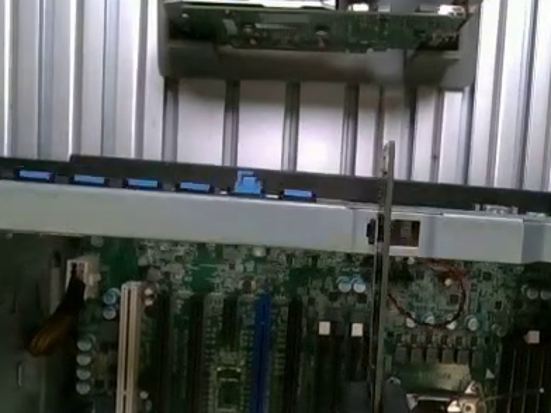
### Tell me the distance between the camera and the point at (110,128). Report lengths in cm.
Depth: 37.1 centimeters.

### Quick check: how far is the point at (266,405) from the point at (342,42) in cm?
Somewhere around 23.3 centimeters.

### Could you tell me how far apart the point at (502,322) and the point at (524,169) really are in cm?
It's about 10.7 centimeters.

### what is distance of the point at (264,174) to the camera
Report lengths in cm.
Around 35.7 centimeters.

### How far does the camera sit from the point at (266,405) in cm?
I'd estimate 35.7 centimeters.

